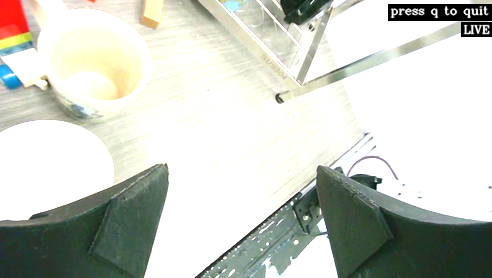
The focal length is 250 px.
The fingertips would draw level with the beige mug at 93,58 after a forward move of 19.2 cm.
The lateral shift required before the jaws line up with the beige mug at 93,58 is 18.5 cm left.
